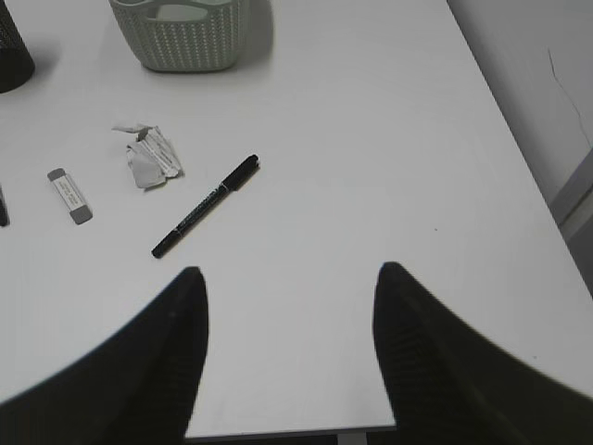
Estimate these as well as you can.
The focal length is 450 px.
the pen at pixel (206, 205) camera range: 410 mm.
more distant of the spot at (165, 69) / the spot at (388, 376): The spot at (165, 69).
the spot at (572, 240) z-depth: 430 mm.
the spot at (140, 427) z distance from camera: 71 mm.
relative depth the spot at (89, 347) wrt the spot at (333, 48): -235 mm.
